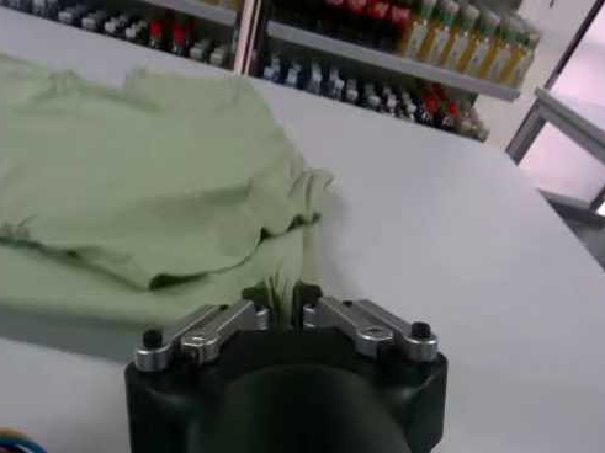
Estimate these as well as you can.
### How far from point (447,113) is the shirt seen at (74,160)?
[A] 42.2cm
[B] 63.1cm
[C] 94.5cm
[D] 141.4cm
[D]

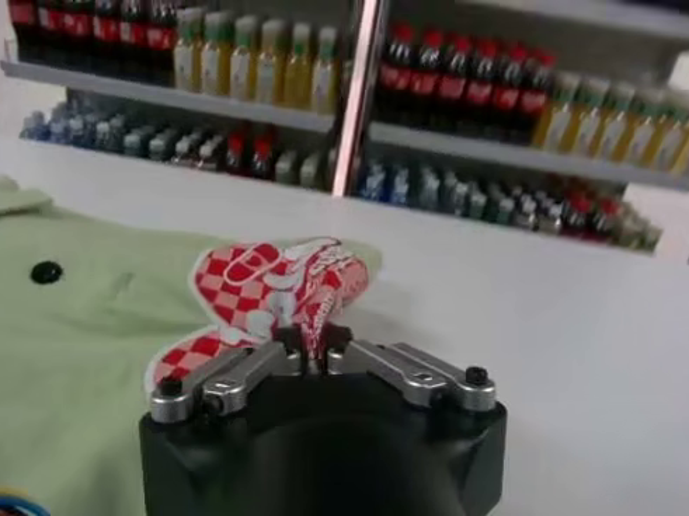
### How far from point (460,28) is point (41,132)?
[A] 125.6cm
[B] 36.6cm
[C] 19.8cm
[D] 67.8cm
[A]

